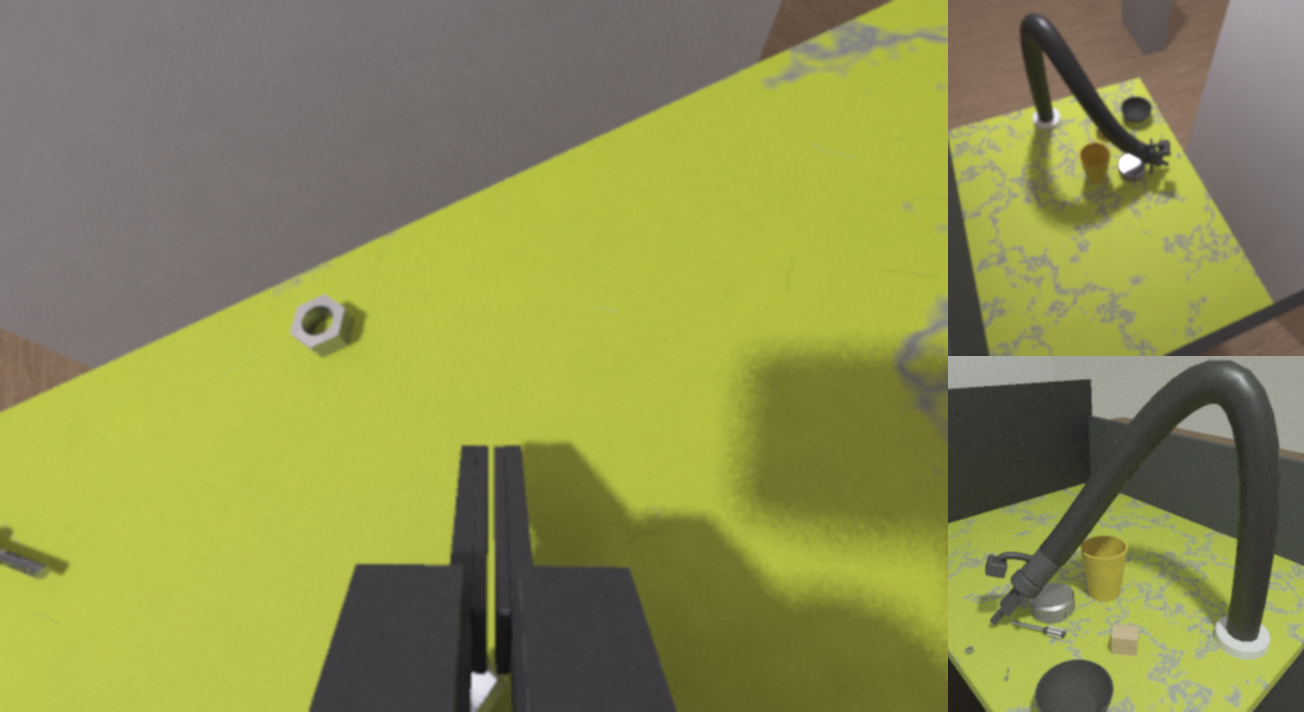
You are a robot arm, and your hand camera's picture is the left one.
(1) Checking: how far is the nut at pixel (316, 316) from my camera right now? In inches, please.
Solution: Around 5.0 in.
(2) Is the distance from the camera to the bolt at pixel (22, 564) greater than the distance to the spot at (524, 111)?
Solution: No.
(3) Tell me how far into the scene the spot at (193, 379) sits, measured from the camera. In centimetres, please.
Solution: Around 12.8 cm.
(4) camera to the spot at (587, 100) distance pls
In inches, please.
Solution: Around 21.9 in.
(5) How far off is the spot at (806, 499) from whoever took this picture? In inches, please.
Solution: Around 3.7 in.
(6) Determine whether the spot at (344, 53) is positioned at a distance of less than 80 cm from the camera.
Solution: Yes.
